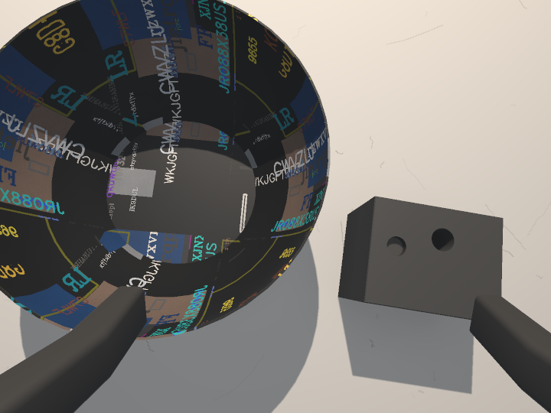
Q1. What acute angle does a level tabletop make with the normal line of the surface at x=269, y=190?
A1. 35°

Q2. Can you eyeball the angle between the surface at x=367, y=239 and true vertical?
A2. 1°

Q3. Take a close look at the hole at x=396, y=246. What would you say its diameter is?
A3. 11mm

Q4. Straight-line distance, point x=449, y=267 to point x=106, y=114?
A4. 222mm

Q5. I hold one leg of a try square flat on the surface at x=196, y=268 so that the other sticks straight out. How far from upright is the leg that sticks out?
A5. 52°

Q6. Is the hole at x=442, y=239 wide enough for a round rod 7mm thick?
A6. Yes

